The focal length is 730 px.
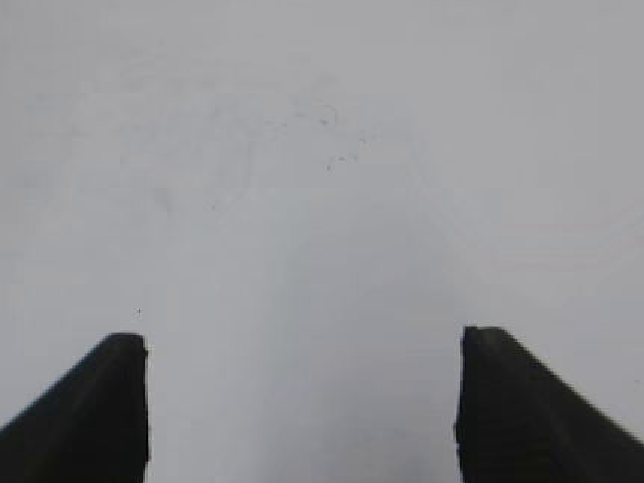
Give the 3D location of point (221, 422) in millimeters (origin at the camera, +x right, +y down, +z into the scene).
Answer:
(-48, 87, 354)

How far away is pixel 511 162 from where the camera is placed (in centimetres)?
46.4

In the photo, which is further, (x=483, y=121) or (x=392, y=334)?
(x=483, y=121)

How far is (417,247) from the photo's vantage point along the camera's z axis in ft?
1.382

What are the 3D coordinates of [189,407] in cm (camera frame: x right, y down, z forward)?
(-6.5, 8.1, 35.7)

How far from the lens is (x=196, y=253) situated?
0.410 meters

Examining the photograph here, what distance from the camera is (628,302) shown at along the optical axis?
40.4cm

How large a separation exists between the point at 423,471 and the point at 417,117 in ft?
0.774

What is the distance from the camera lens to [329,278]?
1.330 feet

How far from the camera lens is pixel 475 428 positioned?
0.112 metres

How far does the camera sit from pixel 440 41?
527 millimetres

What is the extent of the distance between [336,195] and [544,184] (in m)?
0.129

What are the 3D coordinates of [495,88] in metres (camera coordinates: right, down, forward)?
(0.118, -0.104, 0.502)

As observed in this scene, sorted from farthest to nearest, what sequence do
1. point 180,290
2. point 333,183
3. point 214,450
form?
point 333,183 → point 180,290 → point 214,450

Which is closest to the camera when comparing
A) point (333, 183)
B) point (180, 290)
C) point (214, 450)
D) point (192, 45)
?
point (214, 450)

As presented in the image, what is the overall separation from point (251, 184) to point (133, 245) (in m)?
0.080

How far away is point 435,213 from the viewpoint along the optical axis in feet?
1.433

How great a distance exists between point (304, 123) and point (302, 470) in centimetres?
22.6

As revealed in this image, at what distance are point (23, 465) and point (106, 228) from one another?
35.1 centimetres

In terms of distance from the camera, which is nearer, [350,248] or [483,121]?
[350,248]

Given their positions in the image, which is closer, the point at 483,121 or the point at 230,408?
the point at 230,408

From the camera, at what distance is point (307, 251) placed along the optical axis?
16.33 inches

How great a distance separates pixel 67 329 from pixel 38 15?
261 millimetres
